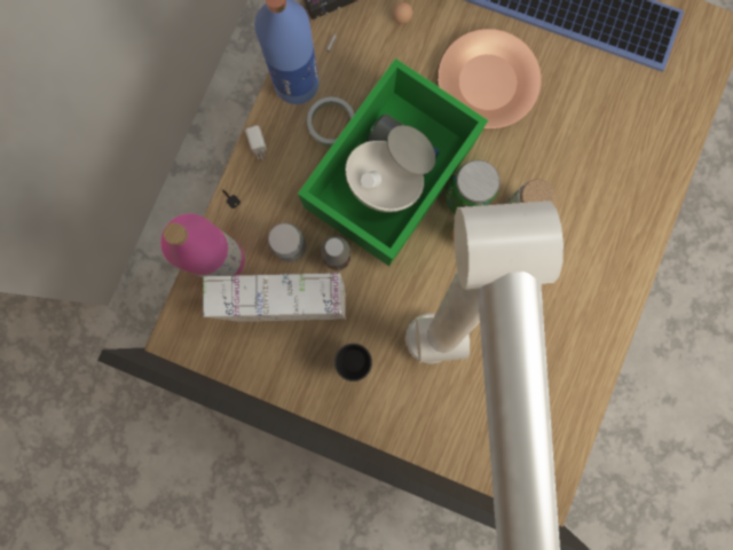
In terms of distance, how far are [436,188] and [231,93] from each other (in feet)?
3.458

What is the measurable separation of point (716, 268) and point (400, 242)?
49.57 inches

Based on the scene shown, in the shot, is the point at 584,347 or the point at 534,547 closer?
the point at 534,547

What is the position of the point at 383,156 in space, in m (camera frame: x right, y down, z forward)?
(0.031, -0.219, 1.167)

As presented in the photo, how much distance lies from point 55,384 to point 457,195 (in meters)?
1.359

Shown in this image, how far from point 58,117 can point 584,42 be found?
1.051 m

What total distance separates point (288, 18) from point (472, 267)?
2.071 feet

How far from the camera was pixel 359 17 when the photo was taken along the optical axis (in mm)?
1255

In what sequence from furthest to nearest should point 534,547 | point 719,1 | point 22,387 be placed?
point 719,1 > point 22,387 > point 534,547

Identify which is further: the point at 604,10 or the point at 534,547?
the point at 604,10

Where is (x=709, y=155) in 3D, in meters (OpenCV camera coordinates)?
(1.039, -0.362, 1.911)

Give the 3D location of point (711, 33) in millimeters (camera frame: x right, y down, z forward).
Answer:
(689, -481, 1259)

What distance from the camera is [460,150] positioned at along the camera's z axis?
1.107 m

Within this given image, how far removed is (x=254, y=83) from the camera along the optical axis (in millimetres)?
1921

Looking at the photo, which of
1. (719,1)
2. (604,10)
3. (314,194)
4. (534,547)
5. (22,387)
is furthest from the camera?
(719,1)

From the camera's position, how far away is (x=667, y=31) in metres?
1.241

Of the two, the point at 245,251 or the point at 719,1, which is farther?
the point at 719,1

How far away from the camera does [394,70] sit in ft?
3.676

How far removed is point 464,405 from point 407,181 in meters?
0.430

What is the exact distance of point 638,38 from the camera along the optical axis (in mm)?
1239

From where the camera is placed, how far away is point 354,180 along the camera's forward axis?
1.140 metres

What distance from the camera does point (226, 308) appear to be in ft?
3.013

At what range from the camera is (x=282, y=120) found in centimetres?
123.3
